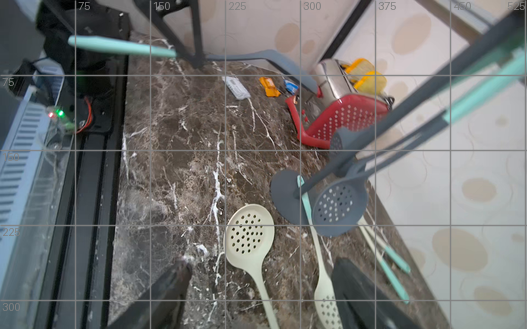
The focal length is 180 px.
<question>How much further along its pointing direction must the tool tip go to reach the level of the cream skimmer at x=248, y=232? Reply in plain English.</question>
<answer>Something like 18.5 cm.</answer>
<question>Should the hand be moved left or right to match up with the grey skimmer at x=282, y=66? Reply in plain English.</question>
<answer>Right, as far as I can tell.</answer>
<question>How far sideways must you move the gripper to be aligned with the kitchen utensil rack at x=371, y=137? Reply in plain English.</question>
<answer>Around 16.6 cm right.</answer>
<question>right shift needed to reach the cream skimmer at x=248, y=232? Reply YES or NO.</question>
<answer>NO</answer>
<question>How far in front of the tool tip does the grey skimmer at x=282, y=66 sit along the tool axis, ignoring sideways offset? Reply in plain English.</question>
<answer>It's 21.6 cm.</answer>
